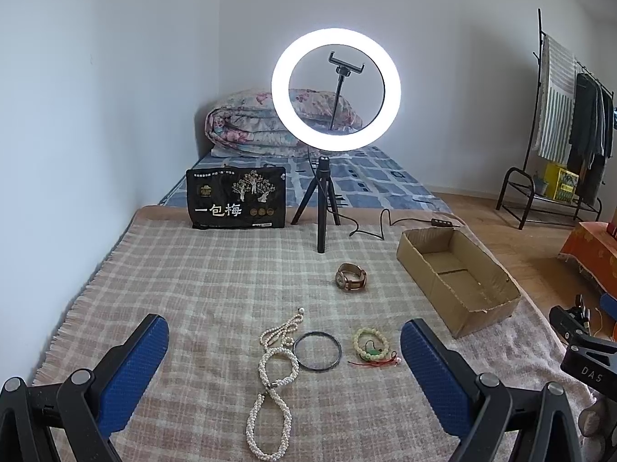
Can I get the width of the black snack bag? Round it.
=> 6 in
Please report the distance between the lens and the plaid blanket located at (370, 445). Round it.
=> 10 in
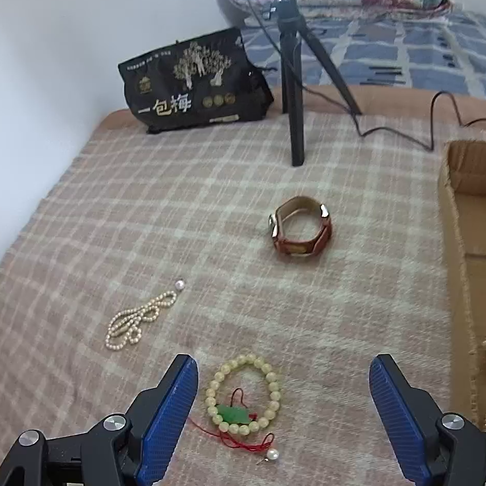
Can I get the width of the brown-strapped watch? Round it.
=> 2 in
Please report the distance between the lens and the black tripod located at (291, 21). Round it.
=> 10 in
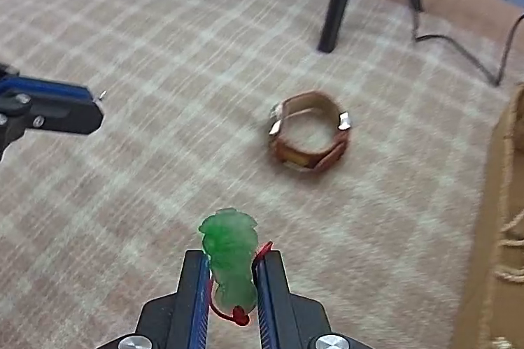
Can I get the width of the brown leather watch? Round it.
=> 2 in
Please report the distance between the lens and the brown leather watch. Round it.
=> 12 in
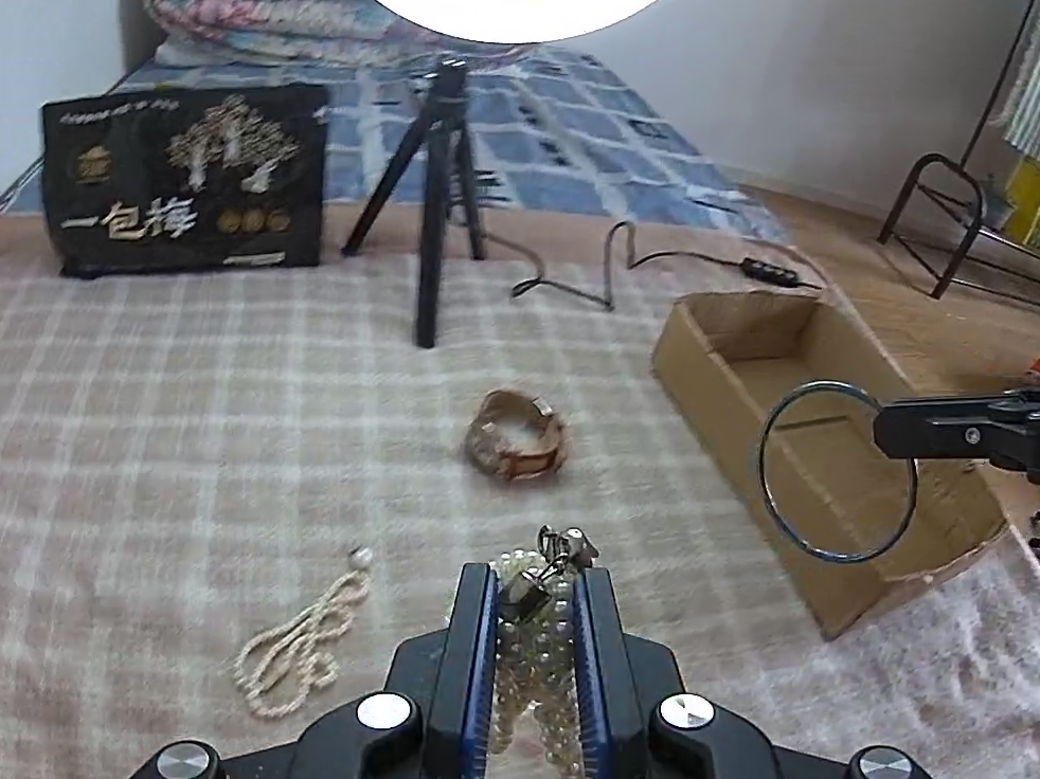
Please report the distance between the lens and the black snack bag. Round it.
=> 16 in
